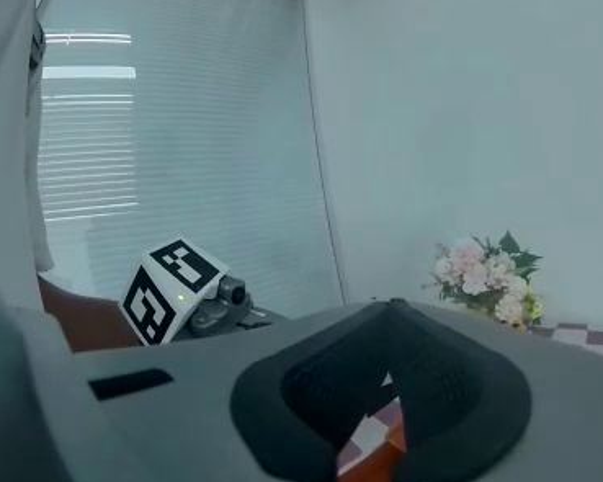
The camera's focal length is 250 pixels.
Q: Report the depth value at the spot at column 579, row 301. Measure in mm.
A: 392 mm
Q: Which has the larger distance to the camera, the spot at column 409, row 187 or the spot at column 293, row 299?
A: the spot at column 293, row 299
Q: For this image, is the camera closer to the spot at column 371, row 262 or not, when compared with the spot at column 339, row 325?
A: no
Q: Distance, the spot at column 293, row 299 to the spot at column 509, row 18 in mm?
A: 1160 mm
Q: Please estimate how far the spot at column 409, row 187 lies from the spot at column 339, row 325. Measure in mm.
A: 820 mm
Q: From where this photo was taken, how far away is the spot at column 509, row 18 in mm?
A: 328 mm
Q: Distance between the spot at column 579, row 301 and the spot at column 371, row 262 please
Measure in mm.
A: 750 mm
